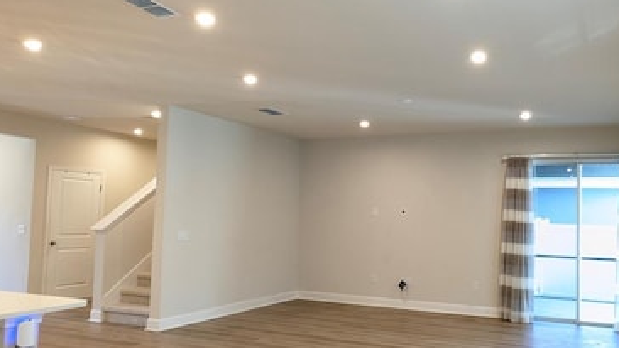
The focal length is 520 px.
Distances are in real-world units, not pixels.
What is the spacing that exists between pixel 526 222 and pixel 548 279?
899 millimetres

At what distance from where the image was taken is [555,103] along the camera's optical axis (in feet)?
17.4

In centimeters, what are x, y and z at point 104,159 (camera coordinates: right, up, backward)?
(-320, 21, -900)

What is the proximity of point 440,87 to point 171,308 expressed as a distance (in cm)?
403

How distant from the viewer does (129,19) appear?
144 inches

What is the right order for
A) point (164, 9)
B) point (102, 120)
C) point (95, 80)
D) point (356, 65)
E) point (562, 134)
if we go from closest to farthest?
1. point (164, 9)
2. point (356, 65)
3. point (95, 80)
4. point (562, 134)
5. point (102, 120)

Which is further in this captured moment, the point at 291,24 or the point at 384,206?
the point at 384,206

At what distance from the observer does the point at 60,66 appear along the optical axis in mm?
4985

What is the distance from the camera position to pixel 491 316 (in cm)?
692

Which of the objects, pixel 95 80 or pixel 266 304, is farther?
pixel 266 304

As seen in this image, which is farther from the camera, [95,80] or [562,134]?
[562,134]

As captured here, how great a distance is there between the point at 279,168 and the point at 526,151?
149 inches

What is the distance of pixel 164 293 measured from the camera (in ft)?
20.7

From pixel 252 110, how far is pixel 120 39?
2567 mm

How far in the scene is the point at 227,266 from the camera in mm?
7277

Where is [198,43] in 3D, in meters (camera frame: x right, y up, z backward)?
(-0.78, 0.95, -4.05)

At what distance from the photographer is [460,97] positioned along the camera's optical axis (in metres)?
5.24

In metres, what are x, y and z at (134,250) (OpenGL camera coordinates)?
(-2.35, -1.08, -7.61)

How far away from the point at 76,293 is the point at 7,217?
1485mm

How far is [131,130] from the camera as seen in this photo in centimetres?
874

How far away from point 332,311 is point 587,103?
14.5 feet

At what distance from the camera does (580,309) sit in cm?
643

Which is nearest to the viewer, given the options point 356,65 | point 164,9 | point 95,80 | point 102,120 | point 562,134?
point 164,9
